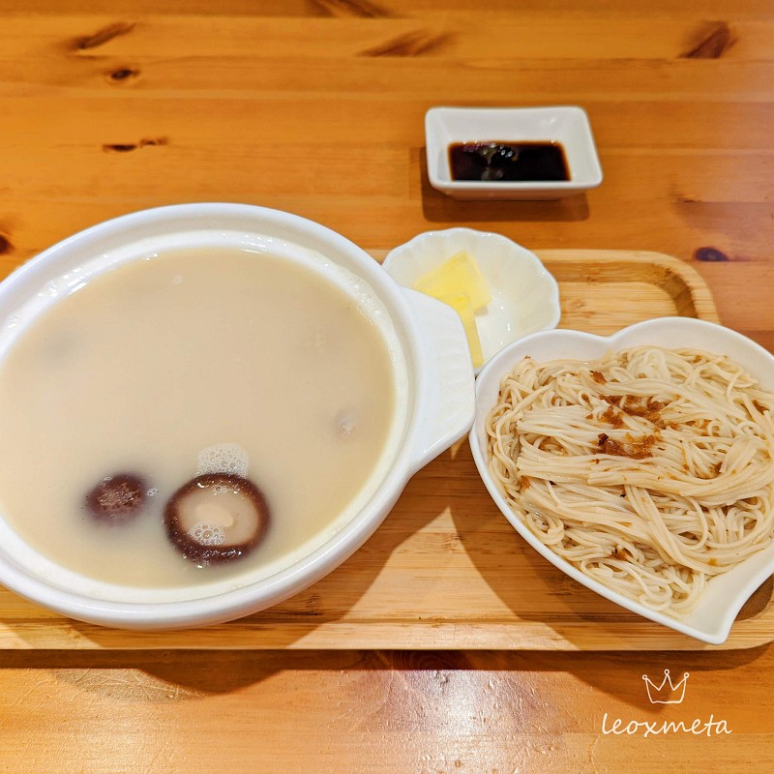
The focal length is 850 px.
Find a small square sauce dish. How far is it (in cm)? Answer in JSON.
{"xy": [510, 152], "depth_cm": 52.3}
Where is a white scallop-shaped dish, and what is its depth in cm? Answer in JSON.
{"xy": [499, 273], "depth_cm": 47.9}
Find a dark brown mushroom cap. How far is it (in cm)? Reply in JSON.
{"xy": [217, 518], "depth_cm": 34.8}
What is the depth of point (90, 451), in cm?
35.9
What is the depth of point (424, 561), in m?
0.387
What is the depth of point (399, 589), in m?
0.380
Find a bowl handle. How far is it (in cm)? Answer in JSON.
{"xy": [441, 378], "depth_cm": 35.0}
